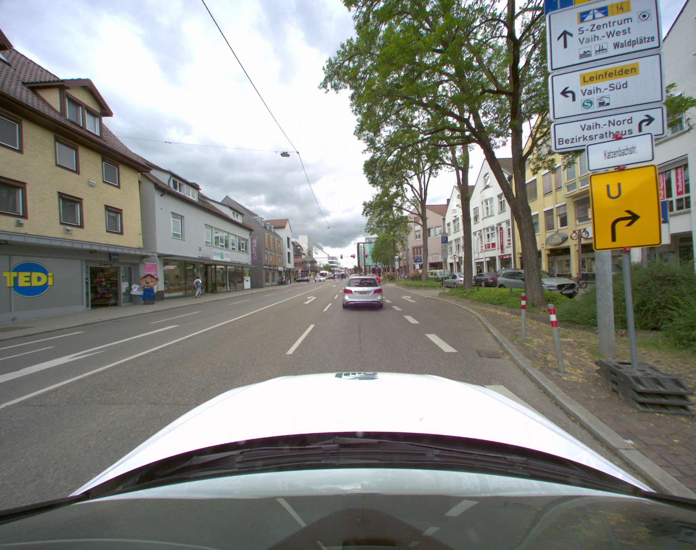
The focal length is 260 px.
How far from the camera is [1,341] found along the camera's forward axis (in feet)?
24.7

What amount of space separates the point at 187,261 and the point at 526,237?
23.1 metres

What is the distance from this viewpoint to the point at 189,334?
6976 mm

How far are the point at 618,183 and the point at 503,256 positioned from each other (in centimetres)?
3168

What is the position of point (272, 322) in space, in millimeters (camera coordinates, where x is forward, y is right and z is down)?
(8369, -2588, 1570)

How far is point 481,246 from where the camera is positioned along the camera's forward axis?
36239mm

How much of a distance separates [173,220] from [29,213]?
9211mm

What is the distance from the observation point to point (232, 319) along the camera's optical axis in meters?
9.14

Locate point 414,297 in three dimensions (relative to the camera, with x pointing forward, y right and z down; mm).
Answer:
(17400, 4145, 1565)

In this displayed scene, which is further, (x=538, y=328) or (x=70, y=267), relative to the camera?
(x=70, y=267)

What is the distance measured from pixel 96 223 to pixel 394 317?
1654 centimetres

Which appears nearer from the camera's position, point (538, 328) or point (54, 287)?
point (538, 328)

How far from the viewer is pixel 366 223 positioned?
43300mm

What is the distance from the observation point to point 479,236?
36.5 metres

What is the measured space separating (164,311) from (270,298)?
620cm

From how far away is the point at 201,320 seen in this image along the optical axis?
9.31 meters

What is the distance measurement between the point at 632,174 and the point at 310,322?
750cm

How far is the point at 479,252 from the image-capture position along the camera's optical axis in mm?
36618

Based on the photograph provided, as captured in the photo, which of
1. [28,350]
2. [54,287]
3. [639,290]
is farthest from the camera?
[54,287]

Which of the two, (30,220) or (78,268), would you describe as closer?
(30,220)

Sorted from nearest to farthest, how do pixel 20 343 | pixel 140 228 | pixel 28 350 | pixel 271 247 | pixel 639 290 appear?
pixel 639 290 → pixel 28 350 → pixel 20 343 → pixel 140 228 → pixel 271 247

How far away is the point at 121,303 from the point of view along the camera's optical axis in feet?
51.4

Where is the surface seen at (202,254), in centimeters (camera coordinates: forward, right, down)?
(2369, -1369, -167)
